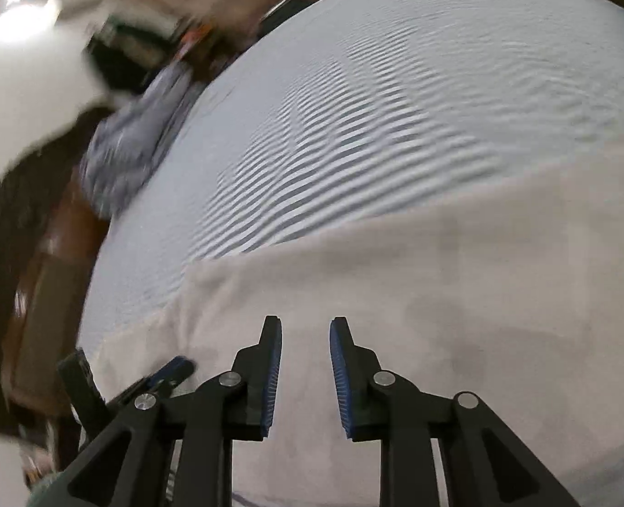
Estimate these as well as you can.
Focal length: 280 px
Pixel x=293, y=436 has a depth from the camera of 164 millimetres.
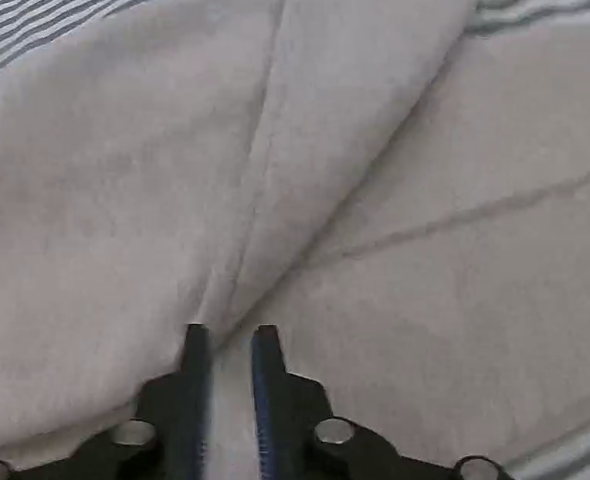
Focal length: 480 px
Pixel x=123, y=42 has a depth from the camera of 210 millimetres.
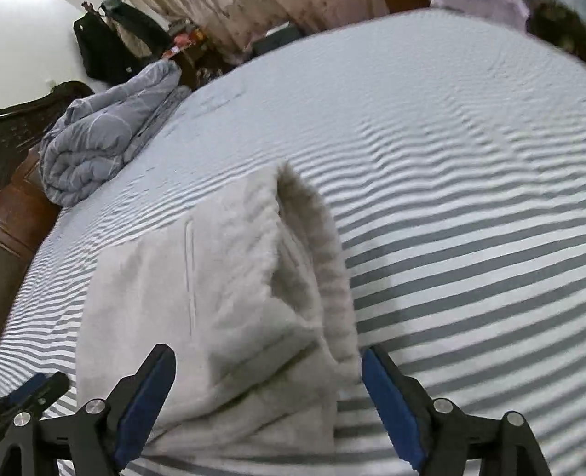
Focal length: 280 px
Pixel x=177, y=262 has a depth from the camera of 209 millimetres.
